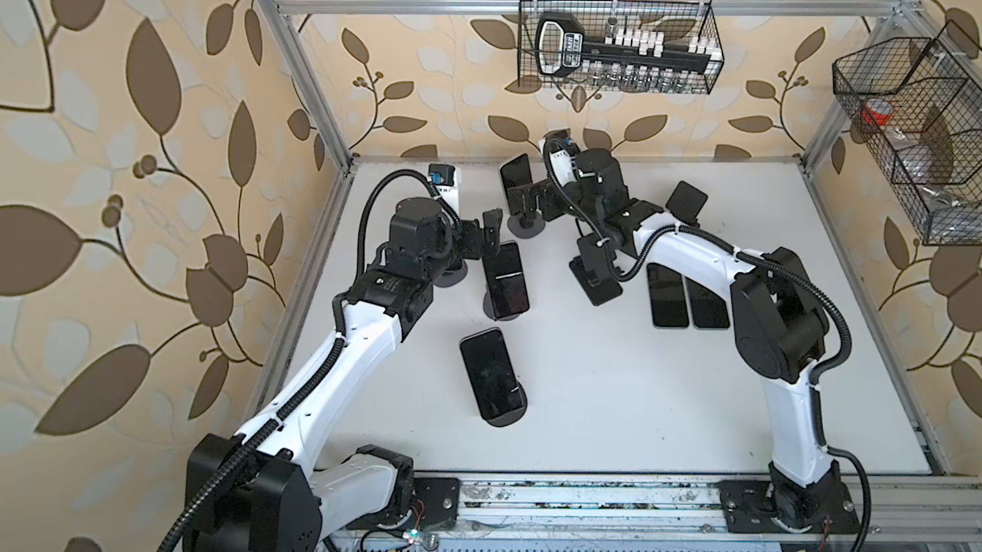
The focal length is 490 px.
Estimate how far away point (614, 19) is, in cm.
81.2
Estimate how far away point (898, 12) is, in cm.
92.8
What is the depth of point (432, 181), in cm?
67.2
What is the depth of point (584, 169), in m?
0.723
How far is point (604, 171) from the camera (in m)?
0.714
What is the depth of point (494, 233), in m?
0.728
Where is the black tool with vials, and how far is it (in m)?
(627, 56), 0.856 m
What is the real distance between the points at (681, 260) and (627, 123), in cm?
61.7
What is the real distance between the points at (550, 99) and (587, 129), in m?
0.125
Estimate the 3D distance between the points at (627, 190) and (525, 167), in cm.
30.3
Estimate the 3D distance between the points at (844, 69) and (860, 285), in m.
0.479
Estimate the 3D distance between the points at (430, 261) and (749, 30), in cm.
79.3
